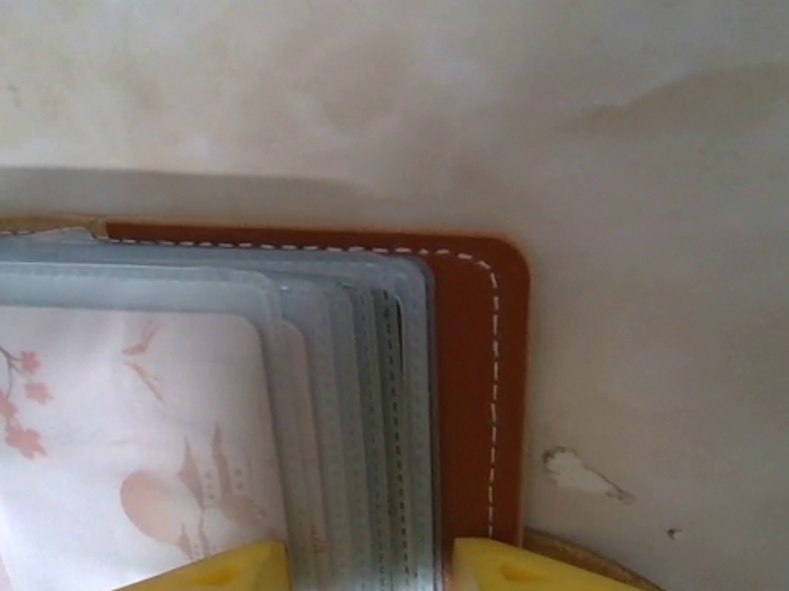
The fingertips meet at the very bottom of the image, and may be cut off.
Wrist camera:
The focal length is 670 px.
Operator: How far sideways, vertically and forward or back is the wallet from the tool tip?
Robot: The wallet is 1.3 centimetres right, 3.2 centimetres up and 0.3 centimetres forward.
Operator: Which way should you move, and how far in each direction, so you point directly at the pale credit card?
Robot: About 3.6 centimetres left and 1.7 centimetres up.
Operator: How far must the end effector move forward until its tips are level with the pale credit card?
Robot: Something like 0.9 centimetres.
